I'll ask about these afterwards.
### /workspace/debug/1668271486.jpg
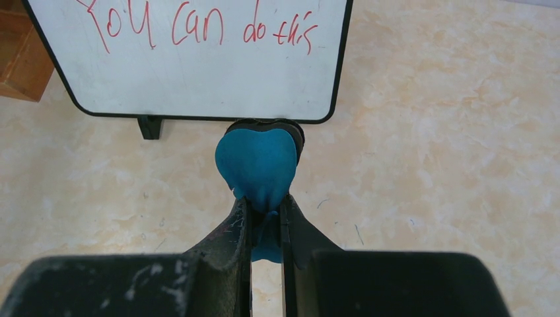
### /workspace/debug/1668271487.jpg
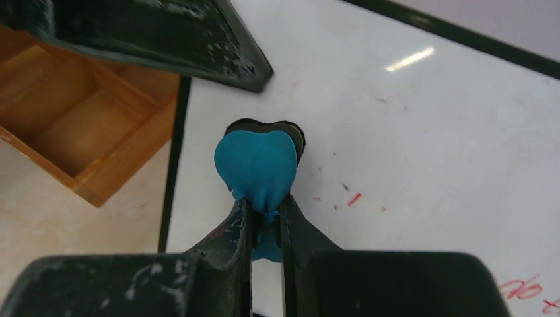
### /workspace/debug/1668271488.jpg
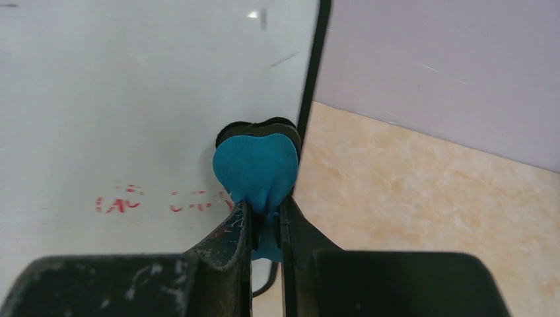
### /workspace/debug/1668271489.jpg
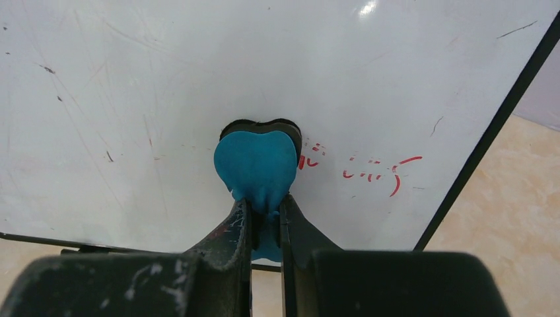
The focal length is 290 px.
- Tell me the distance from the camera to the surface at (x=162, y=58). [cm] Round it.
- 12cm
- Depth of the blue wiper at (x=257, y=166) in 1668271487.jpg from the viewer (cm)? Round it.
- 11cm
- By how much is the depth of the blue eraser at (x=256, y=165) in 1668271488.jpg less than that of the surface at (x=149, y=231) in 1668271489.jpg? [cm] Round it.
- 6cm
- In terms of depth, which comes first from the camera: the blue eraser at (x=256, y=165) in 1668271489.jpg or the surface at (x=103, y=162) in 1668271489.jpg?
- the blue eraser at (x=256, y=165) in 1668271489.jpg
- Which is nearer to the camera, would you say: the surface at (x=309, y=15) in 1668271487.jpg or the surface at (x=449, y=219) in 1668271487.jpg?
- the surface at (x=309, y=15) in 1668271487.jpg
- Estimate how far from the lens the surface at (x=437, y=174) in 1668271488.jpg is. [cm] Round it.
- 33cm
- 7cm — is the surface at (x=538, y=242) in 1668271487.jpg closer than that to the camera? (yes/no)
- no
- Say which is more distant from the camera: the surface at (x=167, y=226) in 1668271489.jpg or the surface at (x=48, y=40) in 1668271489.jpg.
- the surface at (x=167, y=226) in 1668271489.jpg
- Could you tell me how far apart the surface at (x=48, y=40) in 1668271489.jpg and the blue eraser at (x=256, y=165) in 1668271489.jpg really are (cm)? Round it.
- 10cm
